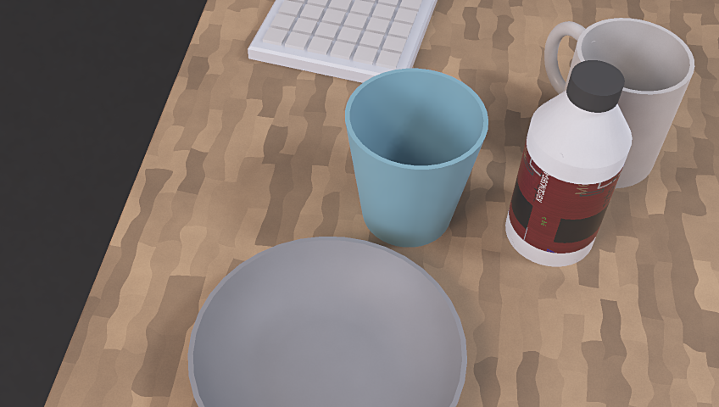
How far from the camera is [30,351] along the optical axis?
134.1cm

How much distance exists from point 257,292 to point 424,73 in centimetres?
17.6

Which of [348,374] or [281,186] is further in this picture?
[281,186]

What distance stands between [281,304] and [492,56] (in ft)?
0.975

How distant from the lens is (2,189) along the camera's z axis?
1.552 m

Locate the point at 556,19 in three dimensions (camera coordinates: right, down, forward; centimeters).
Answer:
(17.1, -15.9, 74.1)

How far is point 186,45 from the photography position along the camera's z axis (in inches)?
71.61

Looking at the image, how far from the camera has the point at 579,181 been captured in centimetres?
50.6

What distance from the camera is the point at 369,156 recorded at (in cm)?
50.8

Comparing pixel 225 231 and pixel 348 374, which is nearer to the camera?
pixel 348 374

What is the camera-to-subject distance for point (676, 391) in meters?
0.515

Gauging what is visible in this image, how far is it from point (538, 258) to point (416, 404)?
0.139 metres

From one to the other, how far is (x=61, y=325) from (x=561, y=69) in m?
0.981

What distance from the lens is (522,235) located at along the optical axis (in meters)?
0.565

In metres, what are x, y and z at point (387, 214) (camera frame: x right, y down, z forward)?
(0.018, 0.007, 0.551)

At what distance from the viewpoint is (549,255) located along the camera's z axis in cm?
56.4

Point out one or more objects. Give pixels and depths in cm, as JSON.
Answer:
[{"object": "bottle", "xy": [570, 168], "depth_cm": 50.0}]

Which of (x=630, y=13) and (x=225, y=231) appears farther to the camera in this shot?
(x=630, y=13)
